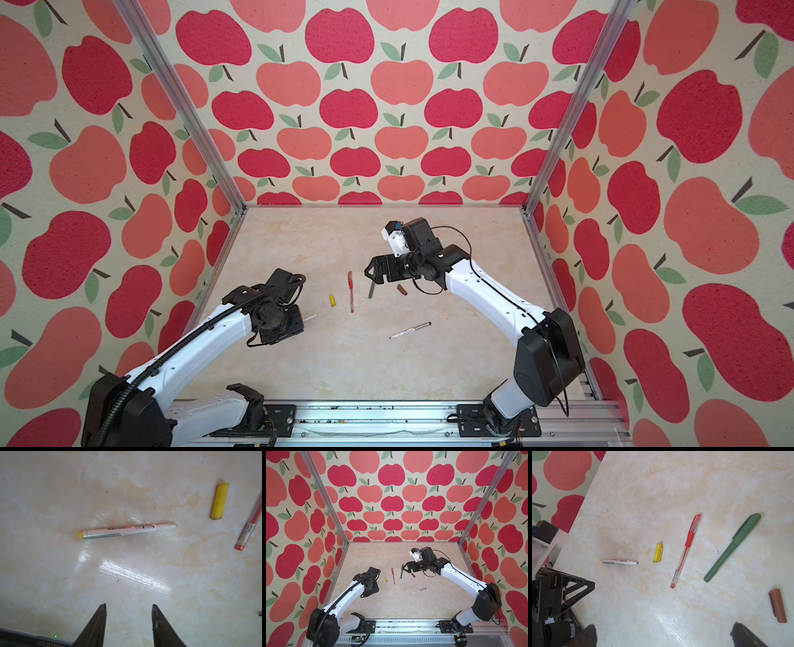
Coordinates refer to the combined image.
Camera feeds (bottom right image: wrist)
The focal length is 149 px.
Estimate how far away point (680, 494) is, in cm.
34.2
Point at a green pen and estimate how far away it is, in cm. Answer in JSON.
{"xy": [731, 548], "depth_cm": 25.8}
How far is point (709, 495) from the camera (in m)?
0.306
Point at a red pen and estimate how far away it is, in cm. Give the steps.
Location: (685, 550)
Opposite edges: (670, 587), (699, 513)
Span in the image = sqrt((699 - 670)^2 + (587 - 513)^2) = 79 px
True span: about 15.3 cm
Depth = focal length * true span / span in the image = 149 * 15.3 / 79 = 28.9 cm
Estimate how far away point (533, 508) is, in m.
0.504
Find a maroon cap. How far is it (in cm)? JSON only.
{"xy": [778, 606], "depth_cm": 21.2}
